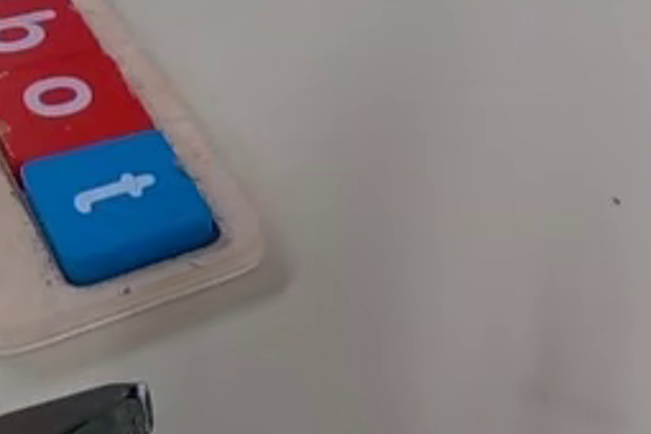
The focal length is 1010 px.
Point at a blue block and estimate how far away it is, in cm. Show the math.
Location: (118, 208)
Edges: (40, 229), (191, 179)
Span in pixels = √((191 − 40)² + (229 − 179)²) = 159 px
Actual span ≈ 3.1 cm
Depth = focal length × actual span / span in pixels = 1010 × 3.1 / 159 = 19.7 cm
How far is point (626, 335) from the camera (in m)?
0.224
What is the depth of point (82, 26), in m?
0.230
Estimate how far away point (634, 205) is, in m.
0.248
